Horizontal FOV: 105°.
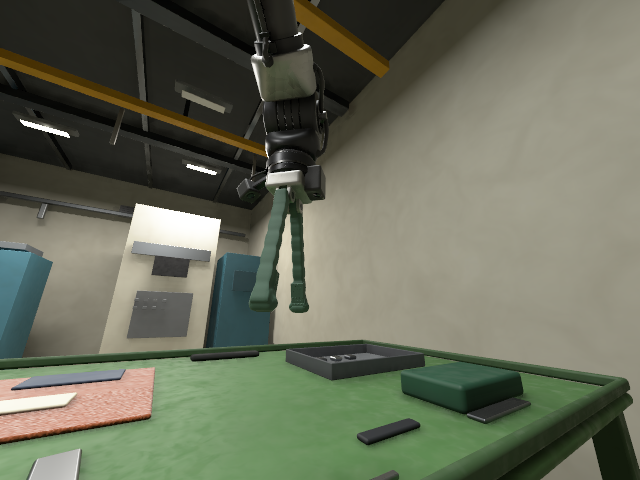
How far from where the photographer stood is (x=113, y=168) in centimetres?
589.8

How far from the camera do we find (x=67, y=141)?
497.0 centimetres

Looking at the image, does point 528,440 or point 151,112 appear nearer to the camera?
point 528,440

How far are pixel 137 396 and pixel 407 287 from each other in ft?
7.440

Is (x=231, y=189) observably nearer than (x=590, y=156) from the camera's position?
No

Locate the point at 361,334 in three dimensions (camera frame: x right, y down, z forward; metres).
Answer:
(0.486, 1.106, 2.881)

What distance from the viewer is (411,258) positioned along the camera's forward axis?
8.066ft

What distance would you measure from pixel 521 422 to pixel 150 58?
188.47 inches

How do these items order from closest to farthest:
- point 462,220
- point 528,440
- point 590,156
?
point 528,440 → point 590,156 → point 462,220

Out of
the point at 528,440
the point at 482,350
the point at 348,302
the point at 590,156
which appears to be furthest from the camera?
the point at 348,302

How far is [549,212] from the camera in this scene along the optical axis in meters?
1.602

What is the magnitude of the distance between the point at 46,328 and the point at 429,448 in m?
7.723

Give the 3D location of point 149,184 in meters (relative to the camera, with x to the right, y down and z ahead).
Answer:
(-4.418, -1.438, 6.377)

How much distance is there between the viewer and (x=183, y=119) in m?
3.605

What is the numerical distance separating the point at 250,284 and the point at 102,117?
3.827m

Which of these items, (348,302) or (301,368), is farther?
(348,302)

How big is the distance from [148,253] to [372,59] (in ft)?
14.802

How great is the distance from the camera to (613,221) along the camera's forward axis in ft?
4.463

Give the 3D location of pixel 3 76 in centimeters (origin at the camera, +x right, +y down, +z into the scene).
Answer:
(-462.1, -238.7, 359.3)

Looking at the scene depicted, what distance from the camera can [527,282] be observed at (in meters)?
1.639

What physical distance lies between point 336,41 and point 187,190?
593.0cm

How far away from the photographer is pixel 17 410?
19.06 inches

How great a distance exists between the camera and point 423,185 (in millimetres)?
2479
